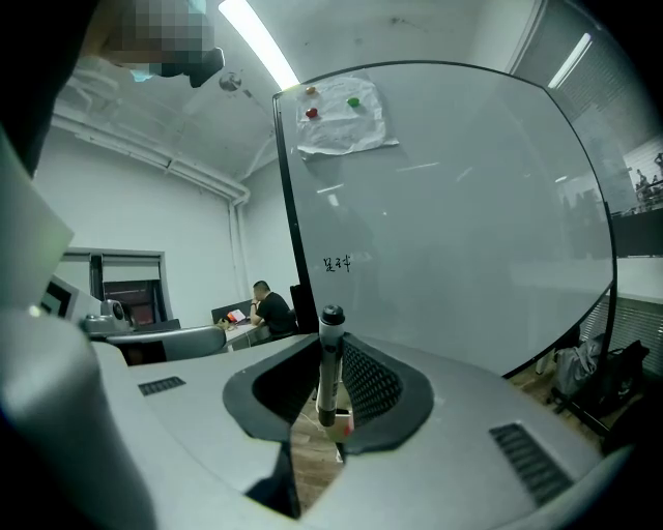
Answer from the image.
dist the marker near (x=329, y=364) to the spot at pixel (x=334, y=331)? About 1.1 inches.
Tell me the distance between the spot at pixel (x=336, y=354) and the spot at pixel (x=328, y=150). Roughly 13.7 inches.
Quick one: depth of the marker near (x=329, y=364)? I'd estimate 4.1 inches.
